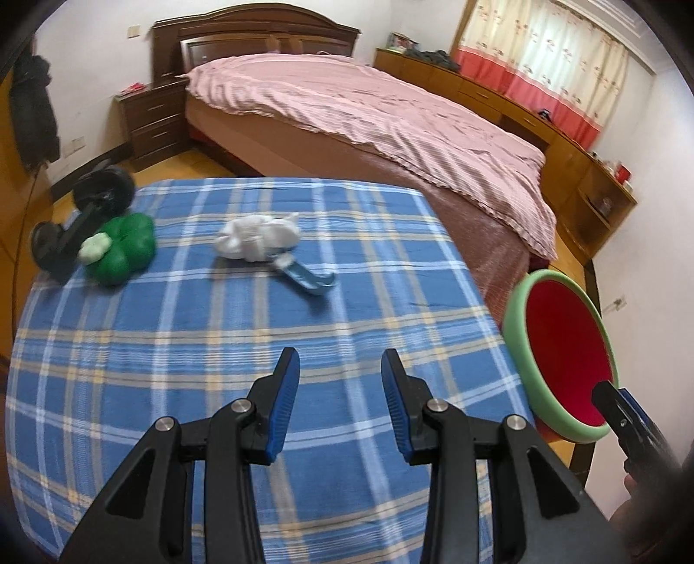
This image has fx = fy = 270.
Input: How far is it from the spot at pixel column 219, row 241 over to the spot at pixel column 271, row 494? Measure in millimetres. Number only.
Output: 202
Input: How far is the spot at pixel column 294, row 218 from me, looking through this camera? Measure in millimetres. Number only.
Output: 250
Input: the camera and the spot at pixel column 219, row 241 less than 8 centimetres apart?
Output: No
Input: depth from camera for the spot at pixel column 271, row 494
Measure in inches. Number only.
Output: 5.2
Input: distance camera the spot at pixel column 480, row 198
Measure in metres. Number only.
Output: 0.617
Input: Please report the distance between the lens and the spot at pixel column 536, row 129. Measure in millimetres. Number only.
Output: 1812
